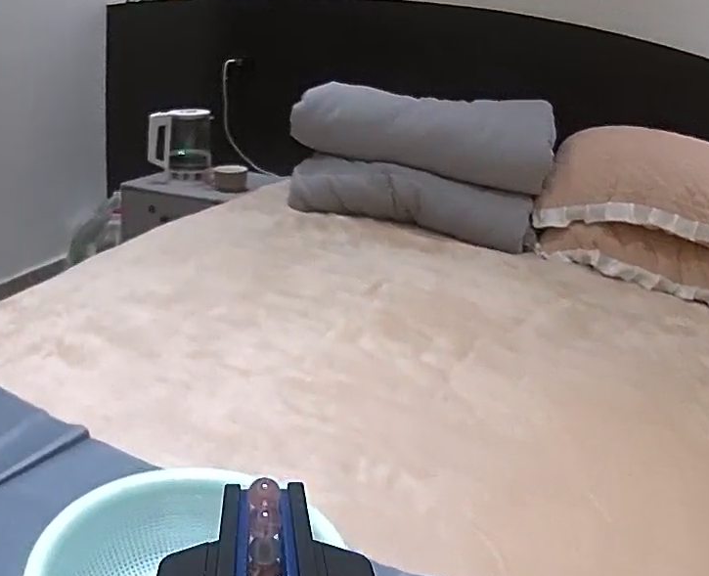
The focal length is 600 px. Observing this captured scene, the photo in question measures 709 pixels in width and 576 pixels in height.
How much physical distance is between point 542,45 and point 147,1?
4.641 feet

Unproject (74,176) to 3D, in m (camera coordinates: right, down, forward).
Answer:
(-1.056, -0.453, 2.114)

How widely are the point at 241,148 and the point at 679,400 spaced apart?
161.5 centimetres

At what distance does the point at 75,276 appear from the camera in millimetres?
951

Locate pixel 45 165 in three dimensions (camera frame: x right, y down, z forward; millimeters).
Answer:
(-1103, -474, 1959)

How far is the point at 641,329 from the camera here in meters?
1.017

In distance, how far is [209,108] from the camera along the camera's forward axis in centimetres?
199.9

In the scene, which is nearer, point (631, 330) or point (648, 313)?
point (631, 330)

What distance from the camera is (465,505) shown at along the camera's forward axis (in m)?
0.529

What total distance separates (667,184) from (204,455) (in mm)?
1172

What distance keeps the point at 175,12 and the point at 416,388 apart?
1821 mm

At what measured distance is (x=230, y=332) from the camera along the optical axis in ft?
2.661

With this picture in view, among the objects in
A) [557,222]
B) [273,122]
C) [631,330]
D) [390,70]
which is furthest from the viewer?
[273,122]

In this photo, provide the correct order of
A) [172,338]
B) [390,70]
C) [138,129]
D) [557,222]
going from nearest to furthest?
[172,338], [557,222], [390,70], [138,129]

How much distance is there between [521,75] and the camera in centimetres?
159.5

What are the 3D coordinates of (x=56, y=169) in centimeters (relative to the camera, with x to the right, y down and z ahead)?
(-108.7, -46.6, 201.4)

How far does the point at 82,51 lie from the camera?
6.532ft

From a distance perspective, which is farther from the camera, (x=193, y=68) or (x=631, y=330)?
(x=193, y=68)

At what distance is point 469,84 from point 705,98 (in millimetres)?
692

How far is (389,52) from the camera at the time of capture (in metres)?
1.724

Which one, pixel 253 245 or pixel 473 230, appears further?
pixel 473 230

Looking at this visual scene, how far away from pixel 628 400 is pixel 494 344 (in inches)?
8.47

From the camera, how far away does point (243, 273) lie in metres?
1.029
